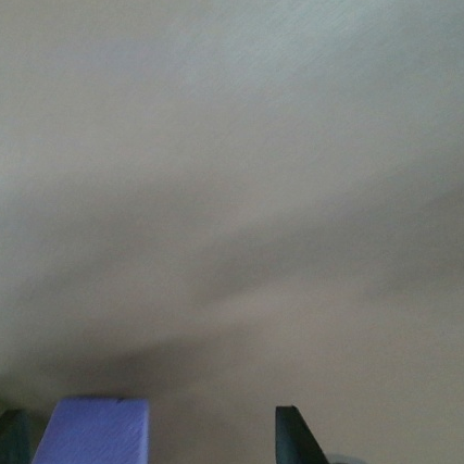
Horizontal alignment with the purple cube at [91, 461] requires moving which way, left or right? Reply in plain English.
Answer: To reach the purple cube at [91, 461], the hand has to go left.
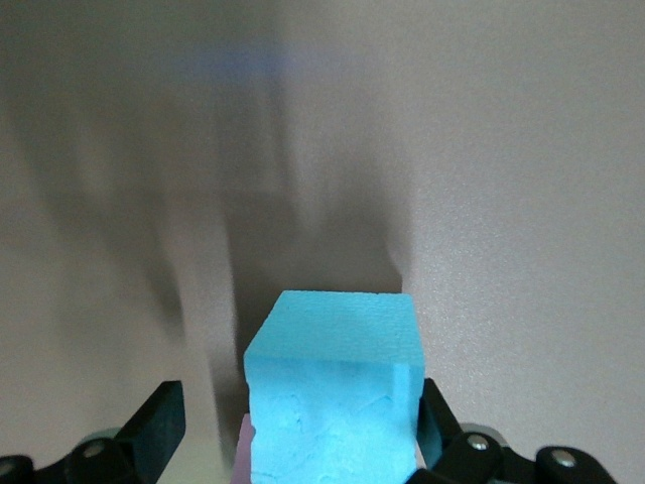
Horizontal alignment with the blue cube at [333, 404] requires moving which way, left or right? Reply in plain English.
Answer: To reach the blue cube at [333, 404], the hand has to go right.
